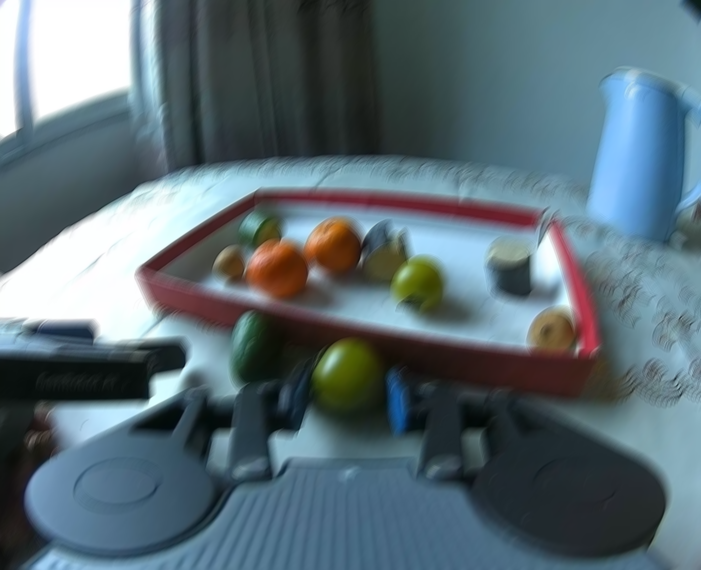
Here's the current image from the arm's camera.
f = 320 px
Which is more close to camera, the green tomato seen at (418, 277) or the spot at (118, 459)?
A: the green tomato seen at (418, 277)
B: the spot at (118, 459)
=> B
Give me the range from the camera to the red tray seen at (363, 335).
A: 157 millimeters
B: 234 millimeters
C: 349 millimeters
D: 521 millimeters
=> A
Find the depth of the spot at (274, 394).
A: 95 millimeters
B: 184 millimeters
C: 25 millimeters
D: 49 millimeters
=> A
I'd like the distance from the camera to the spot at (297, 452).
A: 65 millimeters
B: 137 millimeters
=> B
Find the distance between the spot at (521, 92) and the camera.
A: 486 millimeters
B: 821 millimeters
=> B
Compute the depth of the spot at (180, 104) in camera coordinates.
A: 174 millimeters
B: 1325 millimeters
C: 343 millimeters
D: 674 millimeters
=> D
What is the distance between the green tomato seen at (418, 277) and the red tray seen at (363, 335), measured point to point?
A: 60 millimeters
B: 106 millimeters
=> A
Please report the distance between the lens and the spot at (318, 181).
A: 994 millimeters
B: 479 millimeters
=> B
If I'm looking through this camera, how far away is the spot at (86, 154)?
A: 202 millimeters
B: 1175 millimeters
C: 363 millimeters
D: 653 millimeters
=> D
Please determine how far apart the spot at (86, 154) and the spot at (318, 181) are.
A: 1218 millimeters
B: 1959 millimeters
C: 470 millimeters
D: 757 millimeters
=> D
